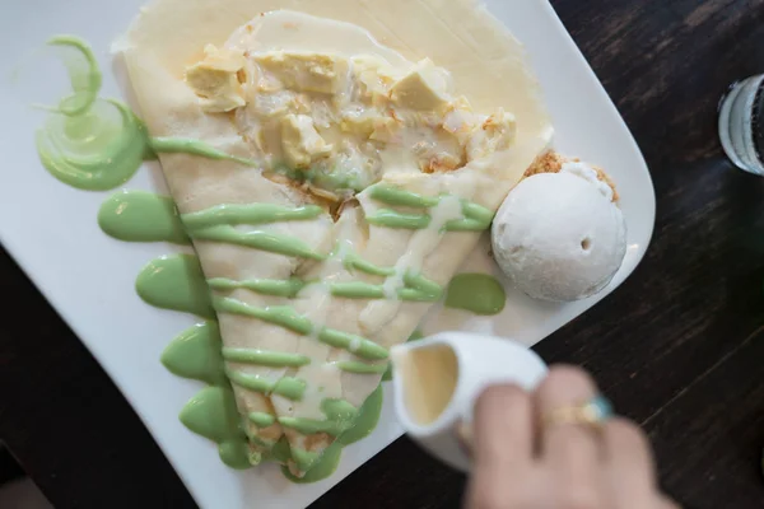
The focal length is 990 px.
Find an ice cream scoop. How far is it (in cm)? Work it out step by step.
Position in the image: (560, 234)
Opposite edges: (529, 294), (595, 171)
Size in pixels = sqrt((595 - 529)^2 + (294 - 171)^2) = 140 px
Real size ≈ 5.9 cm
Depth = focal length * real size / size in pixels = 990 * 5.9 / 140 = 41.7 cm
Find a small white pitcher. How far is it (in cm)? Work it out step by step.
Position in the image: (455, 386)
Opposite edges: (401, 424), (517, 342)
Size in pixels = sqrt((517 - 401)^2 + (424 - 342)^2) = 142 px
Real size ≈ 4.6 cm
Depth = focal length * real size / size in pixels = 990 * 4.6 / 142 = 32.1 cm
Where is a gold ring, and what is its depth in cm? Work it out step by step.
Position in the image: (581, 414)
Opposite edges: (544, 420), (611, 407)
Size in pixels = sqrt((611 - 544)^2 + (420 - 407)^2) = 68 px
Real size ≈ 1.9 cm
Depth = focal length * real size / size in pixels = 990 * 1.9 / 68 = 27.7 cm
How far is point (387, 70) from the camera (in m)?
0.427
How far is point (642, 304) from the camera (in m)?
0.510
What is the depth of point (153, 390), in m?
0.413
